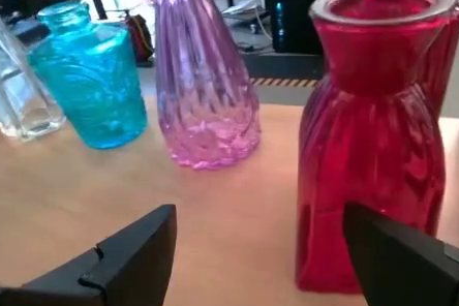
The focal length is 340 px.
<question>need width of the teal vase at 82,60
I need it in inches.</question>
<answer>2.5 inches.</answer>
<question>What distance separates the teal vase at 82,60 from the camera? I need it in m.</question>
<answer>0.212 meters.</answer>
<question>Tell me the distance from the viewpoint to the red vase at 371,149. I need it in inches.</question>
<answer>4.3 inches.</answer>
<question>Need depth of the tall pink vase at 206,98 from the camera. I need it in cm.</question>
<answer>19.6 centimeters.</answer>
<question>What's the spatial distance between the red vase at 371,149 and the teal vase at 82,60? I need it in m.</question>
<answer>0.184 meters.</answer>
